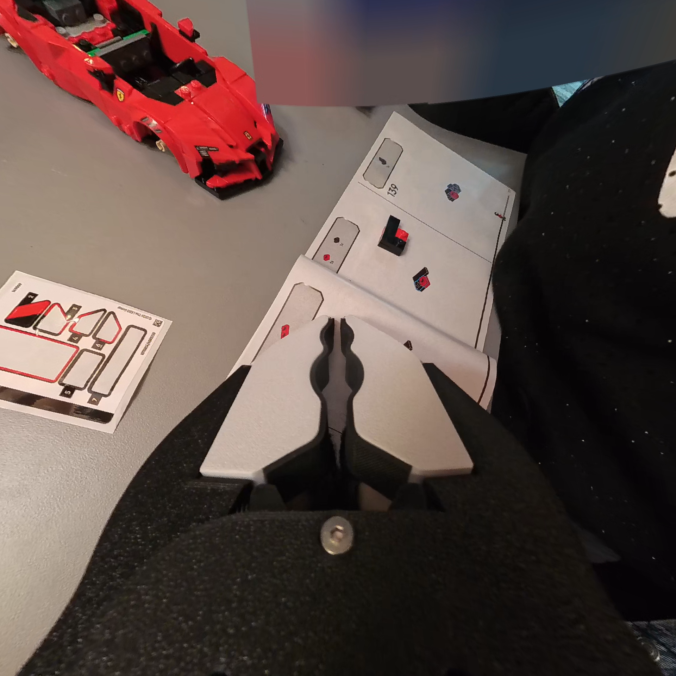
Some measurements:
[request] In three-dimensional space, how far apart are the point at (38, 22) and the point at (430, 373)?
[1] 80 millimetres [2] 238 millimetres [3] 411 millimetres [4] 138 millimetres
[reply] 2
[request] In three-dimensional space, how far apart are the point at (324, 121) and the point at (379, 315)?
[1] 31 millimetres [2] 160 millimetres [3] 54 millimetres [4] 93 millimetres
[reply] 2
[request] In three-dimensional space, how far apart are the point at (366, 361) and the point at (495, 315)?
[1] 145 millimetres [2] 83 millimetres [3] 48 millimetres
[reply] 1
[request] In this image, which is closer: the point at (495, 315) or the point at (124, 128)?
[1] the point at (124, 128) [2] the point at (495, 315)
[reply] 1
